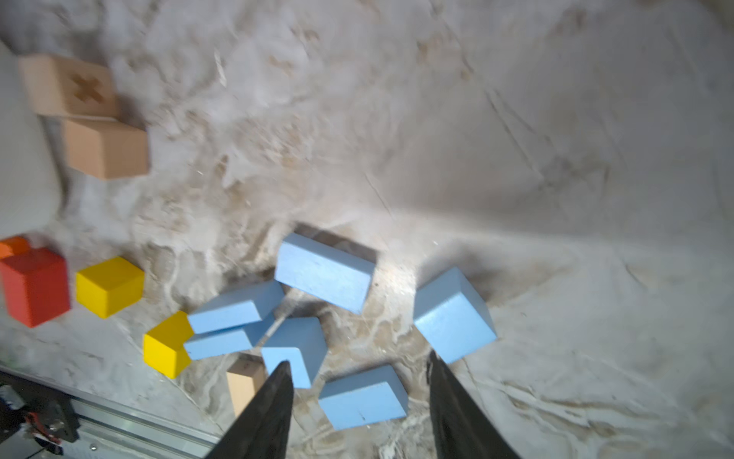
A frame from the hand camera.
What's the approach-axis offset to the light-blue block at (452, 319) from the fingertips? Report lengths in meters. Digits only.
0.034

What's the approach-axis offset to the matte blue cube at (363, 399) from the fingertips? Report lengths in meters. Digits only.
0.047

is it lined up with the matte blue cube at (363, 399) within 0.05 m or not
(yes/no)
no

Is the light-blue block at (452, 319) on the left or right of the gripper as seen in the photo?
right

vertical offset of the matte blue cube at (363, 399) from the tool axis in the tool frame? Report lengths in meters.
0.090 down

